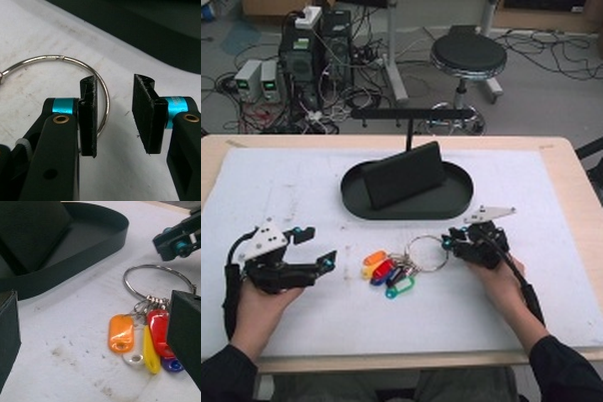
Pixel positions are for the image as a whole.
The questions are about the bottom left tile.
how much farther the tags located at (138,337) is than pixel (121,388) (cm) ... 4.4
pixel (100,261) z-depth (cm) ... 33.0
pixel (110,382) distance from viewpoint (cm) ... 18.3
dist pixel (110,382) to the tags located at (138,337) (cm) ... 5.8
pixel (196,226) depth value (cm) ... 31.4
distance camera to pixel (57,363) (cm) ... 18.9
